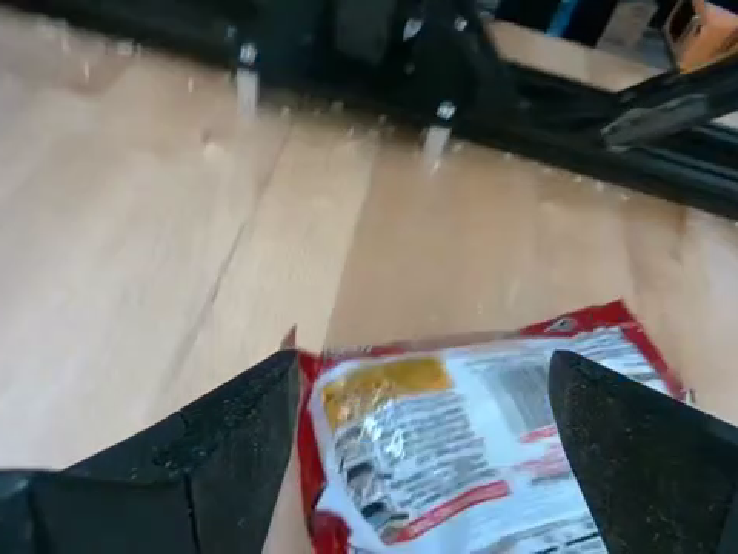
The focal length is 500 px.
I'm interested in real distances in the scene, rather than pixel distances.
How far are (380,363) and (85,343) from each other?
0.342 feet

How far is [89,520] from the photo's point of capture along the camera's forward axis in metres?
0.042

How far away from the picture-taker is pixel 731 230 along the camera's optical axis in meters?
0.290

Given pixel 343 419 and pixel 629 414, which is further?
pixel 343 419

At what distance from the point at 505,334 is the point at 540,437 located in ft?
0.230

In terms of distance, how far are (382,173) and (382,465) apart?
166mm

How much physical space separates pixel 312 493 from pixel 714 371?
0.193 m

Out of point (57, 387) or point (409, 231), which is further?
point (409, 231)

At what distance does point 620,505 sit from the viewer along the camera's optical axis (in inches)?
3.12

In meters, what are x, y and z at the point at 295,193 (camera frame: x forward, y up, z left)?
(0.239, 0.040, 0.035)

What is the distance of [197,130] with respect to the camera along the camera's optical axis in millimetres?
254

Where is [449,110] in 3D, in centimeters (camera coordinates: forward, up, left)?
(26.2, 8.8, -4.3)

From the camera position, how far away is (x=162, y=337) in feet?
0.592

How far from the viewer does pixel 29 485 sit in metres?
0.036

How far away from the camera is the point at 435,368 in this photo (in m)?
0.154

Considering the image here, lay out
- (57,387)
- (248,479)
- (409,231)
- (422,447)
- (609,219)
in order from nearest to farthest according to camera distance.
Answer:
(248,479) → (422,447) → (57,387) → (409,231) → (609,219)

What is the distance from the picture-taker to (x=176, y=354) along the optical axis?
7.00 inches

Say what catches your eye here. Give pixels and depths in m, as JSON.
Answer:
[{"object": "packet", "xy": [497, 423], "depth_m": 0.143}]
